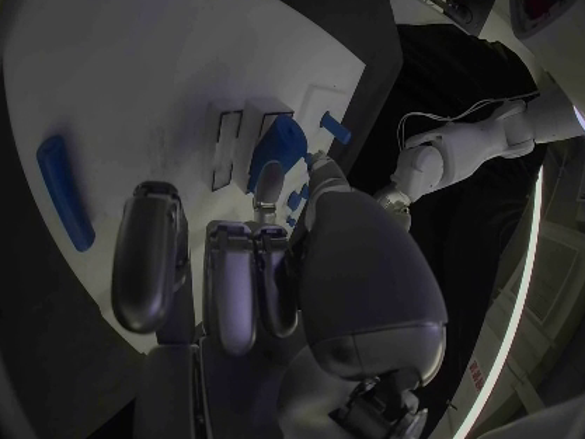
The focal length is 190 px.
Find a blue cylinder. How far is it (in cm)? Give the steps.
Position in the image: (285, 140)
Endpoints: (249, 177), (299, 128)
Size in the image = √((299 - 249)² + (177 - 128)²) = 70 px
Actual size ≈ 5.6 cm
Distance from the camera = focal length × actual size / size in the image = 190 × 5.6 / 70 = 15.2 cm
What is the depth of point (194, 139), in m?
0.117
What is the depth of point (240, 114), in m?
0.126
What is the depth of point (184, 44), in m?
0.077
